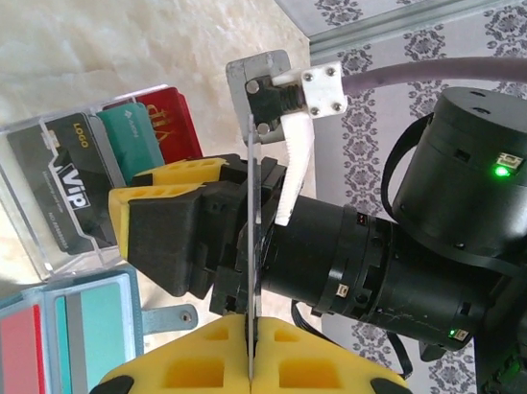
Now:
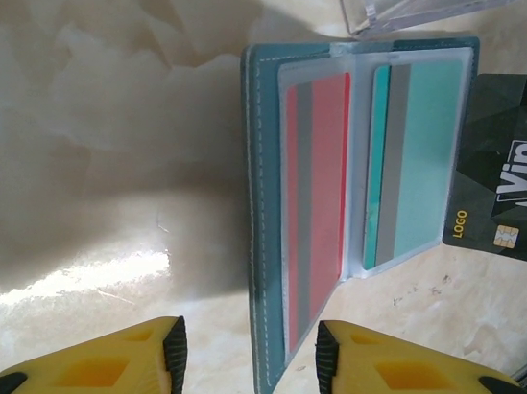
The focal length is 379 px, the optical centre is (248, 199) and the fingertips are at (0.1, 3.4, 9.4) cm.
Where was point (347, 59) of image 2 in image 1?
[35, 297]
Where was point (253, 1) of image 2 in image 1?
out of view
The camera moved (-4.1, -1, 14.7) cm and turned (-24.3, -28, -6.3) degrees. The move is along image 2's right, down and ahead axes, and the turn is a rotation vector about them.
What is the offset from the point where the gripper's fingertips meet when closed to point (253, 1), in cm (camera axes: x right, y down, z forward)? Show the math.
Same point in image 1: out of view, so can't triangulate
Estimated depth ≈ 11.8 cm
Right of the camera = (x - centre x) · depth / focal length = (253 - 248) · 11.8 / 379 = 0.2 cm
Down from the camera = (y - centre y) · depth / focal length = (1 - 199) · 11.8 / 379 = -6.2 cm
From the fingertips = (right, down, depth) - fingertips = (0.2, -6.2, 11.8) - (0.1, 3.4, 9.4) = (0.1, -9.6, 2.4) cm
Between the fingers? no
